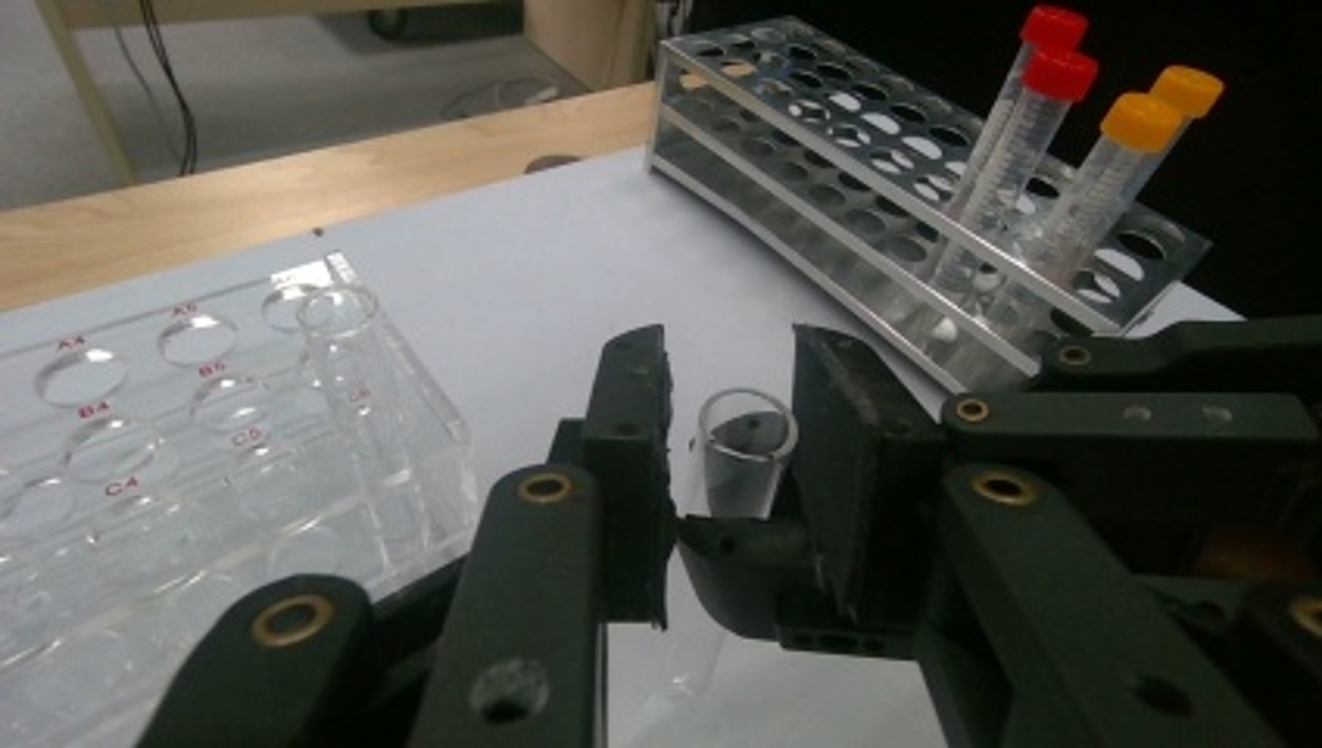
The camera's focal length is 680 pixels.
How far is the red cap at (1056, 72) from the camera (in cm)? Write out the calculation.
Actual size ≈ 2.0 cm
Edge pixels: (1031, 64), (1090, 83)
Size in pixels = √((1090 − 1031)² + (83 − 64)²) = 62 px
Distance = focal length × actual size ÷ size in pixels = 680 × 2.0 ÷ 62 = 21.9 cm
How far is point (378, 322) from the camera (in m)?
0.179
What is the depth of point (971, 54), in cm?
99.8
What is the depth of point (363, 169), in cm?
38.3
